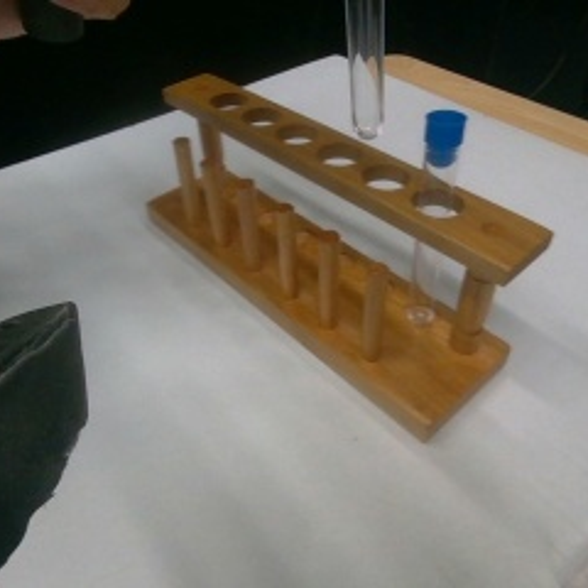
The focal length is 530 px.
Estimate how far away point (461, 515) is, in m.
0.219
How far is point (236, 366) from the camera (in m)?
0.280
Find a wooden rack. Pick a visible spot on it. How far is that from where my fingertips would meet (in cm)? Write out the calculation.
Where the fingertips would meet: pixel (330, 324), depth: about 11.2 cm
Wooden rack: pixel (327, 290), depth: about 25.8 cm
Forward = object depth - fingertip depth = 25.8 - 11.2 = 14.6 cm
Right of the fingertips: about 1.0 cm
Down from the fingertips: about -0.8 cm
Total distance = sqrt(forward^2 + right^2 + down^2) = sqrt(14.6^2 + 1.0^2 + (-0.8)^2) = 14.7 cm
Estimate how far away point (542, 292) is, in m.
0.312
